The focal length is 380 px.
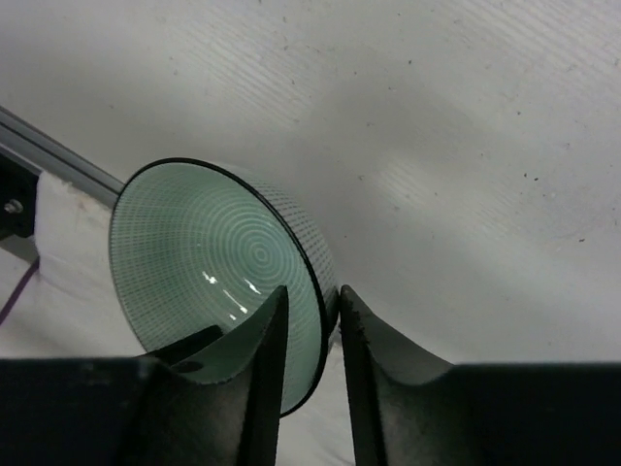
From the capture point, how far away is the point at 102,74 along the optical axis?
274 mm

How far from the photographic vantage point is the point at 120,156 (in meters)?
0.302

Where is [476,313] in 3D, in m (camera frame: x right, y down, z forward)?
(0.118, 0.055, 0.282)

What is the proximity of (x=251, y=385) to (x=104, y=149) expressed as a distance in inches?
11.73

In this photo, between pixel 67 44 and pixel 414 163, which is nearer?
pixel 414 163

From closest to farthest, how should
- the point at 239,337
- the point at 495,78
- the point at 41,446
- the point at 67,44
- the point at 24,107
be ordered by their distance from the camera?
the point at 41,446 → the point at 239,337 → the point at 495,78 → the point at 67,44 → the point at 24,107

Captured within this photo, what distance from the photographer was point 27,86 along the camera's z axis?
29.6 centimetres

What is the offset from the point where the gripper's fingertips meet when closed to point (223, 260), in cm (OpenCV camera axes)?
(-4.6, -0.7, 4.3)

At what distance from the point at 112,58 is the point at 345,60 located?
168 millimetres

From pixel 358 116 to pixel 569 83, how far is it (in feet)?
0.381

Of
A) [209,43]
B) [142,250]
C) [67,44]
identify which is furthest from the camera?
[67,44]

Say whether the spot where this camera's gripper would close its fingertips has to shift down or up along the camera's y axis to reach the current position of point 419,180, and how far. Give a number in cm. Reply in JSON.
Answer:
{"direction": "up", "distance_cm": 5.6}

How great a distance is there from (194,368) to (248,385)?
13 mm

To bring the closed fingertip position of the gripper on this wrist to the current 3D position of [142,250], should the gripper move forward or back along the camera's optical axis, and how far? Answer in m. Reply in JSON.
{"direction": "forward", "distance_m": 0.025}

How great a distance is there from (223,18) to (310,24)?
0.056m

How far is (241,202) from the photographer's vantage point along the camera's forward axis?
173 millimetres

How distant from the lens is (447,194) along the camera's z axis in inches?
9.76

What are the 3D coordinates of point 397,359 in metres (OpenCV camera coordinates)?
(0.016, 0.025, 0.079)

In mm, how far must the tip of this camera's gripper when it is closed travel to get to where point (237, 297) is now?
63

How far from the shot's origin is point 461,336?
295 millimetres

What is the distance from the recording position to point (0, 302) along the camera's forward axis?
1.413 feet

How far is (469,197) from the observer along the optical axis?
0.245 metres

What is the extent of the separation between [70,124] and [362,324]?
31.1cm

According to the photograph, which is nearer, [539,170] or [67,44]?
[539,170]

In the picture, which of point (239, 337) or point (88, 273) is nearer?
point (239, 337)

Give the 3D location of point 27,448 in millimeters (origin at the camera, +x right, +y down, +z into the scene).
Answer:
(-23, 17, 30)

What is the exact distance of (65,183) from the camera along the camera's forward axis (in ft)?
1.058
